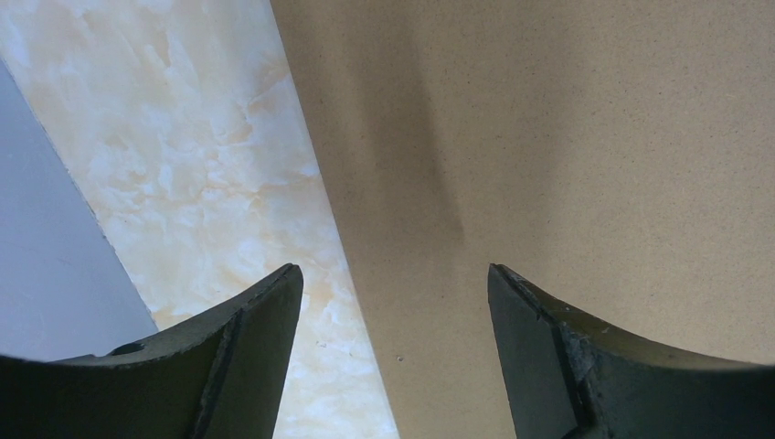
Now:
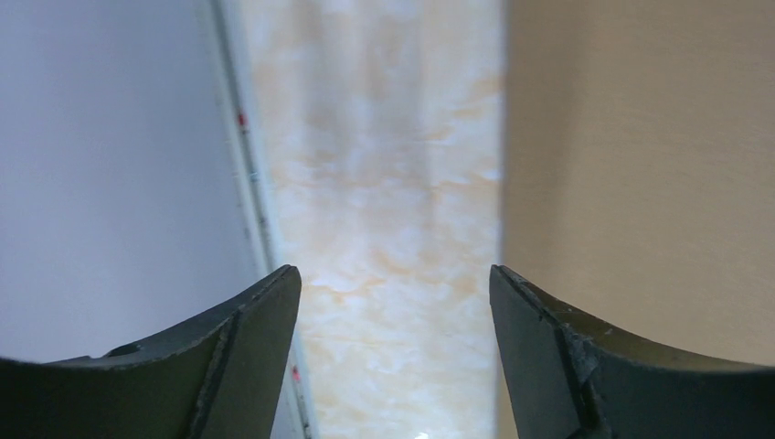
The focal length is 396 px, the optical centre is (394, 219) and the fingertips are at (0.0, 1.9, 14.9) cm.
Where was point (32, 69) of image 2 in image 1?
out of view
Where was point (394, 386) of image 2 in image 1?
[289, 404]
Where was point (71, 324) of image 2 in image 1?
out of view
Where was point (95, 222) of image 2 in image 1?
out of view
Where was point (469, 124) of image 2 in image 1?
[266, 118]
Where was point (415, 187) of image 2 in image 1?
[237, 195]
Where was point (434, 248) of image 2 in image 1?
[278, 257]
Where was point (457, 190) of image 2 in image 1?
[281, 192]
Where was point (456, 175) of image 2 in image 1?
[274, 176]
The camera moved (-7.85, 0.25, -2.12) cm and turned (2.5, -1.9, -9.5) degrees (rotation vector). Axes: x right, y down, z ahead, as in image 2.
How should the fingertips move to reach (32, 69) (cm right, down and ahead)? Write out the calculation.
Match in image 1: out of view, so can't triangulate
Estimated depth ≈ 16.6 cm
Right of the camera ≈ -15.4 cm
Down from the camera ≈ -6.3 cm
Offset = (right, down, depth) - fingertips = (-15.4, -6.3, 16.6) - (0.0, 1.9, 14.9) = (-15.4, -8.2, 1.7) cm
Between the fingers? no
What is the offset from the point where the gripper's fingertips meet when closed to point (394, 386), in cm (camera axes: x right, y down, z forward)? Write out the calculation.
Match in image 1: (289, 404)
Lens distortion: small
Without the rotation = (289, 404) rotated by (-2.5, 1.9, 9.5) degrees = (270, 404)
Parallax in x = 270 - 394 = -124 px
Pixels from centre = 270 - 394 = -124 px
Depth = (focal length × move right - pixels from centre × move ahead) / parallax = (396 × (-7.85) - (-124) × (-2.12)) / (-124) = (-3108.6 - 262.88) / (-124) = -3371.48 / (-124) = 27.2 cm
Right of the camera = (x - centre x) × depth / focal length = (394 - 394) × 27.2 / 396 = 0.0 cm
Down from the camera = (y - centre y) × depth / focal length = (386 - 219) × 27.2 / 396 = 11.5 cm
Offset = (right, down, depth) - fingertips = (0.0, 11.5, 27.2) - (0.0, 1.9, 14.9) = (0.0, 9.6, 12.3) cm
Between the fingers? no
